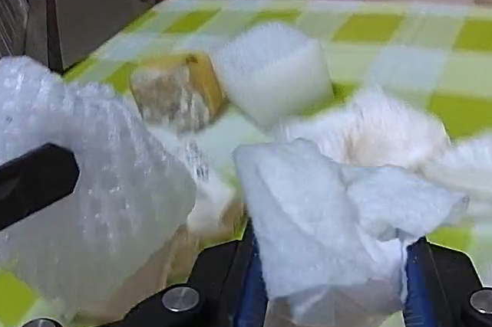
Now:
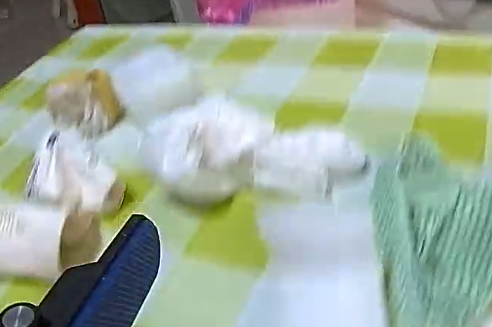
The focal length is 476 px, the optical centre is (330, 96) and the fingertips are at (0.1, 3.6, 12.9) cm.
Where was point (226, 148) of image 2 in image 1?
[391, 159]
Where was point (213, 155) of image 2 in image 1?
[375, 168]
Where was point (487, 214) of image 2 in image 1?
out of view
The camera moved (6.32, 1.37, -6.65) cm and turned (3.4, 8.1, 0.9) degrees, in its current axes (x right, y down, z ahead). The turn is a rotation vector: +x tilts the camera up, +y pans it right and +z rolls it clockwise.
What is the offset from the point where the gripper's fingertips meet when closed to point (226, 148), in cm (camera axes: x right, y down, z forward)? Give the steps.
Same point in image 1: (391, 159)
Lens distortion: small
Corrected for the turn = (391, 159) rotated by (-3.4, -8.1, -0.9) degrees = (325, 187)
Parallax in x = 325 − 226 = 99 px
Pixels from centre = 325 − 330 = -5 px
Depth = (focal length × move right − pixels from centre × move ahead) / parallax = (476 × 6.32 − (-5) × (-6.65)) / 99 = (3008.32 − 33.25) / 99 = 2975.07 / 99 = 30.1 cm
Right of the camera ≈ -6.8 cm
Down from the camera ≈ 3.3 cm
Offset = (right, down, depth) − fingertips = (-6.8, 3.3, 30.1) − (0.1, 3.6, 12.9) = (-6.9, -0.3, 17.2) cm
Would closing now pinch that exact spot? no
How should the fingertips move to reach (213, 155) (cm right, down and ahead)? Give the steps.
Same point in image 1: (375, 168)
Lens distortion: small
Corrected for the turn = (375, 168) rotated by (-3.4, -8.1, -0.9) degrees = (309, 197)
Parallax in x = 309 − 213 = 96 px
Pixels from centre = 309 − 330 = -21 px
Depth = (focal length × move right − pixels from centre × move ahead) / parallax = (476 × 6.32 − (-21) × (-6.65)) / 96 = (3008.32 − 139.65) / 96 = 2868.67 / 96 = 29.9 cm
Right of the camera ≈ -7.6 cm
Down from the camera ≈ 3.8 cm
Offset = (right, down, depth) − fingertips = (-7.6, 3.8, 29.9) − (0.1, 3.6, 12.9) = (-7.7, 0.2, 17.0) cm
Would closing now pinch that exact spot? no
